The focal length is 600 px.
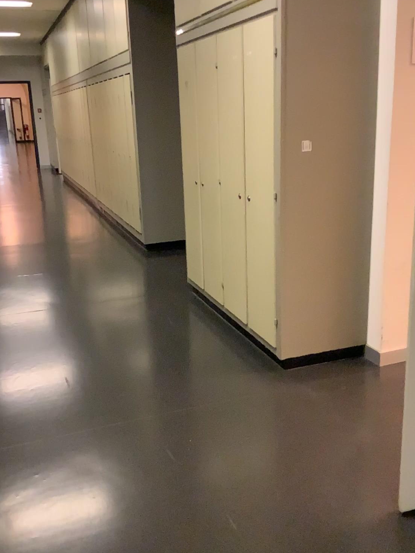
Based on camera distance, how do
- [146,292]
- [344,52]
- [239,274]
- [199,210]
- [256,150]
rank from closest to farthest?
[344,52] < [256,150] < [239,274] < [199,210] < [146,292]

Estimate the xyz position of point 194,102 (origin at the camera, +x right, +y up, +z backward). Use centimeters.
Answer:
(-9, 120, -411)

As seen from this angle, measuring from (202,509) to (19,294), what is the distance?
3.04m

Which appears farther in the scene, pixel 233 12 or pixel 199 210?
pixel 199 210

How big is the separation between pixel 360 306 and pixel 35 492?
6.43 ft

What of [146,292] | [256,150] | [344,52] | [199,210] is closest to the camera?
[344,52]

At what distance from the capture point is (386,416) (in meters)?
2.78

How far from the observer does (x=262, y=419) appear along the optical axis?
280 centimetres

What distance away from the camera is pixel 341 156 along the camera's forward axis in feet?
10.2

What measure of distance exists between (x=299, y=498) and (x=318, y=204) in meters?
1.51

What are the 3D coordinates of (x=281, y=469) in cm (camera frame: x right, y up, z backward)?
(30, -77, -240)

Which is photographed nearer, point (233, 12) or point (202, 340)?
point (233, 12)

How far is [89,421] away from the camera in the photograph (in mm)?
2822

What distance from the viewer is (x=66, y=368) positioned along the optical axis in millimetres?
3412

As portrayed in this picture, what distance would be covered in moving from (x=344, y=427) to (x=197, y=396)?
76cm

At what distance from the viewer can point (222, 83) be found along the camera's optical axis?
11.6ft

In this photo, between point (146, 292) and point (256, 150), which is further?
point (146, 292)

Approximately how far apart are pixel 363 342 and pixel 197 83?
2014 millimetres

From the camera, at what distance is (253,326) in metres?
3.54

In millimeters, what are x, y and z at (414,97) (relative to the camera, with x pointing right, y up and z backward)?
(1028, 890, -2952)

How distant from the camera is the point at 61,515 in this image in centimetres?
218

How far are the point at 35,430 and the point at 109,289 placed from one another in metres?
2.18

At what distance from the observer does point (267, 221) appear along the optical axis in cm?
319
